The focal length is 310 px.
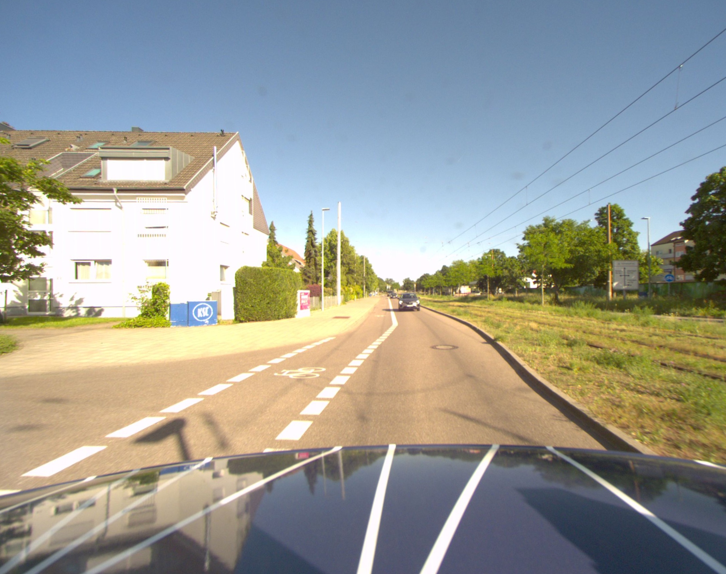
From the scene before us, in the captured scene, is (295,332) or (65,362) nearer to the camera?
(65,362)

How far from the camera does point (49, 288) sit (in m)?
19.1

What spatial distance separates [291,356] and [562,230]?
33988mm

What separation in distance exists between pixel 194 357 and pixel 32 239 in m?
7.38

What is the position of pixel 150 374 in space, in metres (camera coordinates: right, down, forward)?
(-4.60, 1.91, 7.17)

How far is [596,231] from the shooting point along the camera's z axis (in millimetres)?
31517

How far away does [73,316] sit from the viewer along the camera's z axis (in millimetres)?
18186

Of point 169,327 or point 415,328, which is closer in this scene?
point 169,327

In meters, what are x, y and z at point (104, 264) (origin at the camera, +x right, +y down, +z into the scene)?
(-14.08, -1.22, 18.44)

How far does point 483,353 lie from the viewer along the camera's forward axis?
871 cm

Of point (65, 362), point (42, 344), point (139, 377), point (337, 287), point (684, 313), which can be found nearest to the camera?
point (139, 377)

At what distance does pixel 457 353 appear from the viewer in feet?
28.6

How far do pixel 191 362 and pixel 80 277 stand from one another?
50.4 feet

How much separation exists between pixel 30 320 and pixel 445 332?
63.9 ft

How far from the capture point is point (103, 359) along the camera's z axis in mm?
8706

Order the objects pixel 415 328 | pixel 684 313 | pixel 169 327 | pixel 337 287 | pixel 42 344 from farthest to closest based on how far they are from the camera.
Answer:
pixel 337 287, pixel 684 313, pixel 415 328, pixel 169 327, pixel 42 344

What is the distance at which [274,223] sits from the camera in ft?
135

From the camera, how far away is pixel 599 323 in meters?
15.1

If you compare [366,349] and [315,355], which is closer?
[315,355]

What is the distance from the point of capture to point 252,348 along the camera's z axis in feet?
32.6

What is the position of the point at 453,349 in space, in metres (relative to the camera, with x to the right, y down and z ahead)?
(2.89, 1.99, 9.42)

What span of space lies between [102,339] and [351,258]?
147 ft

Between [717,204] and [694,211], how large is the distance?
132 cm
